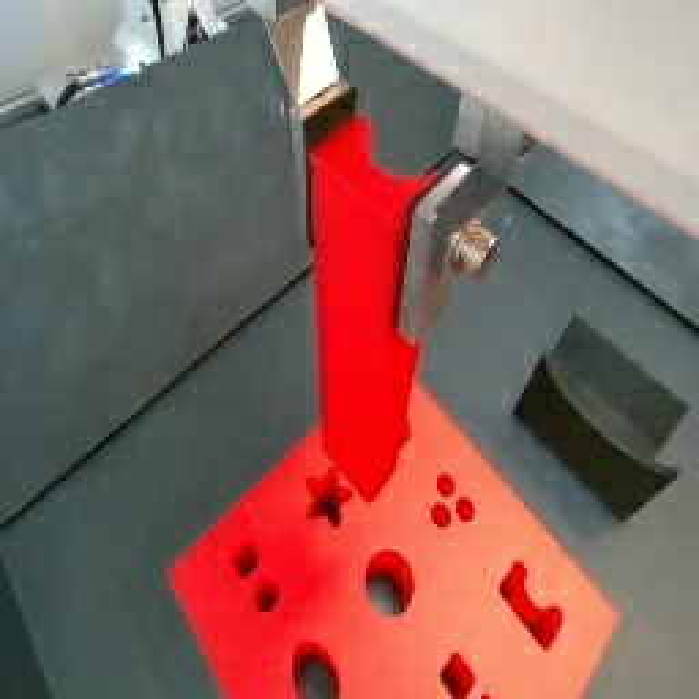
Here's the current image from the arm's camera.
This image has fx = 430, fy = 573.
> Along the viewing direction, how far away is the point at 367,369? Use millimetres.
159 millimetres
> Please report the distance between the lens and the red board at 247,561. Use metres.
0.320 metres
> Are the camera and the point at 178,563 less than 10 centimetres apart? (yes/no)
no
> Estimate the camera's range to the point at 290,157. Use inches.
18.8 inches
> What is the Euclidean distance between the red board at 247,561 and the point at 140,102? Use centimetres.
31.8 centimetres
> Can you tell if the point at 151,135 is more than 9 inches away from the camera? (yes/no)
yes
